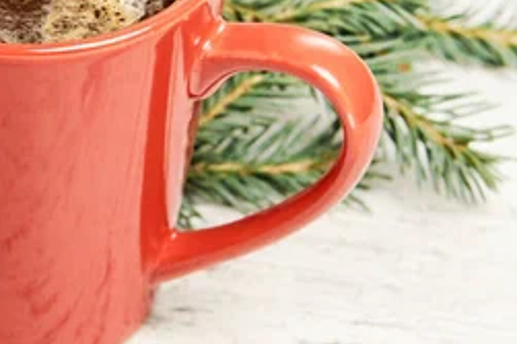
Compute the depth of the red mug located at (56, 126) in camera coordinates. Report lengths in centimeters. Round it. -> 58cm
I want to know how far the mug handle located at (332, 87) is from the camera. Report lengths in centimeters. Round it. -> 59cm
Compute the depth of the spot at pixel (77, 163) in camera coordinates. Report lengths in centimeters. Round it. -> 59cm
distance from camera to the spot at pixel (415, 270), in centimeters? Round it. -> 66cm
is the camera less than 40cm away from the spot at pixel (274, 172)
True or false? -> False
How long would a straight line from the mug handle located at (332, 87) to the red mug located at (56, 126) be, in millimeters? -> 60mm
